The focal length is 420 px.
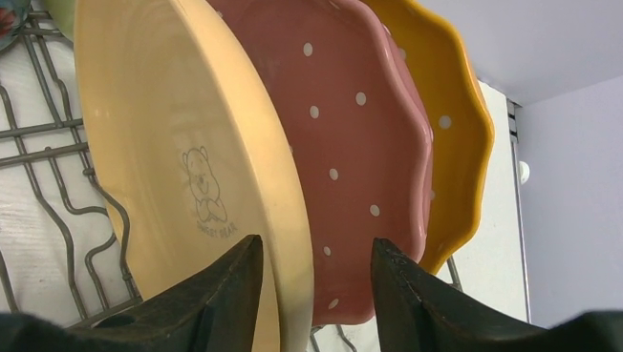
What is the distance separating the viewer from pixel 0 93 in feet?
0.793

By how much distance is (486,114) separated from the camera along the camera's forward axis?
0.193 m

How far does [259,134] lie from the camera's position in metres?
0.110

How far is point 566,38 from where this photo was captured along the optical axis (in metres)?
0.500

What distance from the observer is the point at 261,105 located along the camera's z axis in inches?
4.53

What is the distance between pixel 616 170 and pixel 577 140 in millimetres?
71

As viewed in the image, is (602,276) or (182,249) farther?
(602,276)

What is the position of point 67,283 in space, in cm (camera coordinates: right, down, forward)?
(-14.3, 6.3, 24.4)

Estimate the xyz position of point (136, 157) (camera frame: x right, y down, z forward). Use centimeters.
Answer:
(-9.7, -1.0, 23.3)

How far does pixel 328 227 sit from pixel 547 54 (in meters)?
0.477

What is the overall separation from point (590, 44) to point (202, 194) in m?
0.537

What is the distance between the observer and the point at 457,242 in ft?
0.714

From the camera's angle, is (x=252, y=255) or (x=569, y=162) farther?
(x=569, y=162)

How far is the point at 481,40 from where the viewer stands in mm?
507

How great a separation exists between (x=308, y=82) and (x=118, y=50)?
9.0 cm

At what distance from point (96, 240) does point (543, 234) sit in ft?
2.043

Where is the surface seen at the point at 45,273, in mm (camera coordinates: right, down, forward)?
(-152, 56, 238)

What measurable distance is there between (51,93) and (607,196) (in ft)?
2.180

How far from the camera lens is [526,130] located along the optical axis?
681 mm

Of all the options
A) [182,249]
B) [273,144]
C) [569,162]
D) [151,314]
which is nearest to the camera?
[151,314]

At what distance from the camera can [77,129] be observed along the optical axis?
262mm

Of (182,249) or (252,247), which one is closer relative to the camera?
(252,247)

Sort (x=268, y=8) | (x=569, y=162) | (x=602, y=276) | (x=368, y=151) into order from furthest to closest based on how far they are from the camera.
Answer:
(x=569, y=162) → (x=602, y=276) → (x=268, y=8) → (x=368, y=151)
